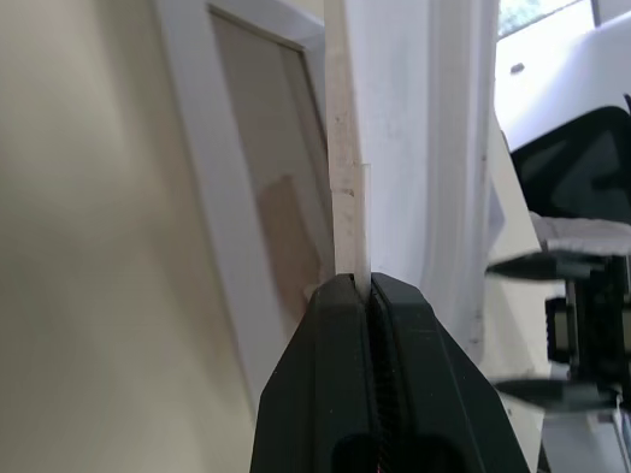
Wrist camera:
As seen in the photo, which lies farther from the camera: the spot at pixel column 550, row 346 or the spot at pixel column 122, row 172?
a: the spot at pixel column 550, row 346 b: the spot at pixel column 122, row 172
a: the spot at pixel column 550, row 346
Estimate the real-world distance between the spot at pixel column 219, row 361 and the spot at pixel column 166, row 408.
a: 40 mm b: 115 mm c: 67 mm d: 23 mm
d: 23 mm
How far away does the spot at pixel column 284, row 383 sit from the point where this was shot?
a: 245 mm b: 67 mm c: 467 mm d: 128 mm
b: 67 mm
